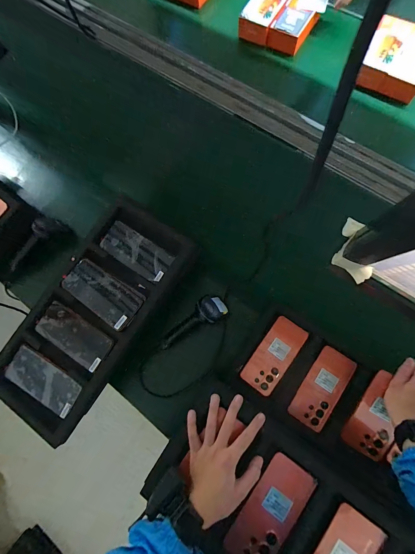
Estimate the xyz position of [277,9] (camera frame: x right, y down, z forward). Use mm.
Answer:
(206, -791, 767)

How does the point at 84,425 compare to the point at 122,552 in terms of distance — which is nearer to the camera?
the point at 122,552

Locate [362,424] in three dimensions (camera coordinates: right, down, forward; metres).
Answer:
(0.313, 0.298, 0.523)

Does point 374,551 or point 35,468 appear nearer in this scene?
point 374,551

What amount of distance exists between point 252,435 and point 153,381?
0.26 m

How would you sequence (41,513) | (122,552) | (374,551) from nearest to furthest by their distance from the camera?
(122,552), (374,551), (41,513)

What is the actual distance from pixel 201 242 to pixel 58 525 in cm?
154.9

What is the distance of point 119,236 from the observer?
1.960 ft

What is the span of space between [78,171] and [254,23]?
2.256 ft

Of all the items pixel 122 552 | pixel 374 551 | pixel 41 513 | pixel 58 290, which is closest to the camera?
pixel 122 552

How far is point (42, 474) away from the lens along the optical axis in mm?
1274

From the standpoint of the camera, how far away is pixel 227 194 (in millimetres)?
592

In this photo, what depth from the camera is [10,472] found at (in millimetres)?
1222

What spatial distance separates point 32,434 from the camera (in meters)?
1.29

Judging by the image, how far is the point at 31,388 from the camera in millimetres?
538

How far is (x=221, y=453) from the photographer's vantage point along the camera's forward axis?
423 mm

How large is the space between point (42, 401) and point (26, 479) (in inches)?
45.23

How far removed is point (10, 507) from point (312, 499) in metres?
1.49

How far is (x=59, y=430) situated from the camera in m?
0.51

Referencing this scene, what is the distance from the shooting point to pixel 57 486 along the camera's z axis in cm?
127.7

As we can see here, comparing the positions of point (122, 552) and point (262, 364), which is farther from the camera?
point (262, 364)

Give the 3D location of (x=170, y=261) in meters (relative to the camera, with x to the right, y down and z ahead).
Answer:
(-0.084, -0.034, 0.578)

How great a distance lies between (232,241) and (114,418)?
133.1cm
